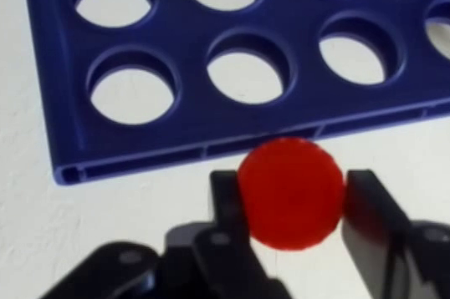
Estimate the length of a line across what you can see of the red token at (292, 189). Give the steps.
Physical size: about 2.9 cm
Edge pixels: (284, 138), (302, 249)
Apparent size = sqrt((302 - 284)^2 + (249 - 138)^2) = 112 px
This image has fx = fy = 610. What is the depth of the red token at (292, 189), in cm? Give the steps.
Distance = focal length * physical size / apparent size = 610 * 2.9 / 112 = 15.8 cm
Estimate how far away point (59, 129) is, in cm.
16.6
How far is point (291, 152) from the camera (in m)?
0.16
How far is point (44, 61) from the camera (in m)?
0.17
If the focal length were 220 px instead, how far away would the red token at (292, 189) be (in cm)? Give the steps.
Distance = focal length * physical size / apparent size = 220 * 2.9 / 112 = 5.7 cm
